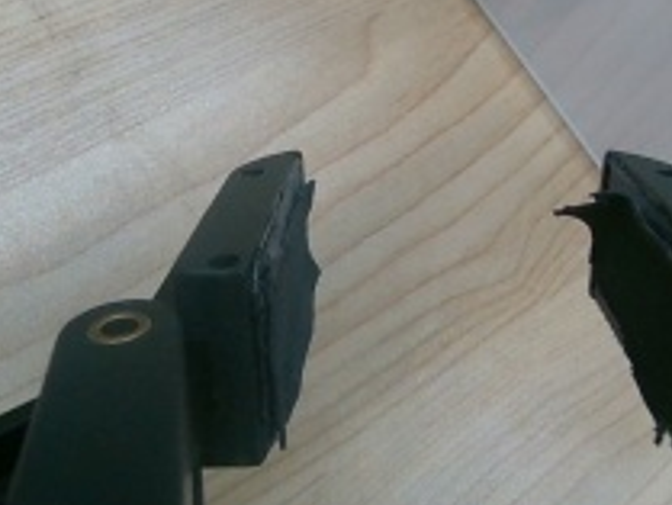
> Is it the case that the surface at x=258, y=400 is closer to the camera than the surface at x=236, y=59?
Yes.
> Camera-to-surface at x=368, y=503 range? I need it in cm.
The camera depth at the surface at x=368, y=503 is 15.0 centimetres.
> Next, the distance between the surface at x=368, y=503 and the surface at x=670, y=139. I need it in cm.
As the crow flies, the surface at x=368, y=503 to the surface at x=670, y=139 is 12.4 centimetres.
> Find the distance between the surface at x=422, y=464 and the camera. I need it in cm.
In camera coordinates, the surface at x=422, y=464 has a depth of 15.4 centimetres.
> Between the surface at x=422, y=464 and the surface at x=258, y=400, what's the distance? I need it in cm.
A straight line from the surface at x=422, y=464 to the surface at x=258, y=400 would be 8.0 centimetres long.
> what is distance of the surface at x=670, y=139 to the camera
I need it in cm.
Measured from the camera, the surface at x=670, y=139 is 18.4 centimetres away.
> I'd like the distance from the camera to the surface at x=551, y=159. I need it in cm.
From the lens, the surface at x=551, y=159 is about 17.9 centimetres away.
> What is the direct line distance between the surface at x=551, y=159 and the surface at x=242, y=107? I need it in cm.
A string stretched from the surface at x=551, y=159 to the surface at x=242, y=107 would measure 8.0 centimetres.
